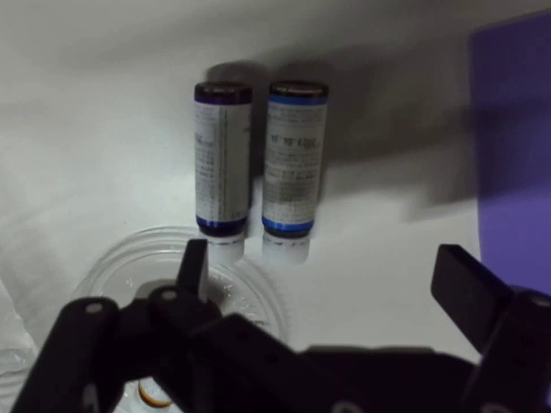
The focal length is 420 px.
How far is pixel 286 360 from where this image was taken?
85mm

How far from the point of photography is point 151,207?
207 mm

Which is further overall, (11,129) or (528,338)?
(11,129)

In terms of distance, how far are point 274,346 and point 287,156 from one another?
0.10 meters

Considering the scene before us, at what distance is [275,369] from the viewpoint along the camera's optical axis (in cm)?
8.2

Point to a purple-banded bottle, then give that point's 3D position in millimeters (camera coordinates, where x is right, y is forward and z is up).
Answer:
(222,160), at (-22, 173, 19)

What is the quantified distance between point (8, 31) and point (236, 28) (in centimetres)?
10.1

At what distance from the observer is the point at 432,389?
3.46 inches

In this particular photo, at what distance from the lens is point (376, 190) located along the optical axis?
7.85 inches

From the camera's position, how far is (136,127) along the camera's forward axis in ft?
0.63

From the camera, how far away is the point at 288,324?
9.09 inches

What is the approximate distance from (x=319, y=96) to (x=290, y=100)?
1.1 centimetres

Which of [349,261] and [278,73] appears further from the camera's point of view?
[349,261]

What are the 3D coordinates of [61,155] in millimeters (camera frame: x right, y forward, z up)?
(-104, 198, 25)

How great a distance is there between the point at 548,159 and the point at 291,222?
11.3cm

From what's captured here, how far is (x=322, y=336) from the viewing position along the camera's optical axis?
23.3 centimetres

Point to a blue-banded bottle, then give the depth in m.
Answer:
(295,166), 0.174 m

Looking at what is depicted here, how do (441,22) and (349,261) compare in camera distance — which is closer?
(441,22)

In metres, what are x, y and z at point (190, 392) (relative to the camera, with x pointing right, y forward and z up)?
(-0.021, 0.101, -0.045)
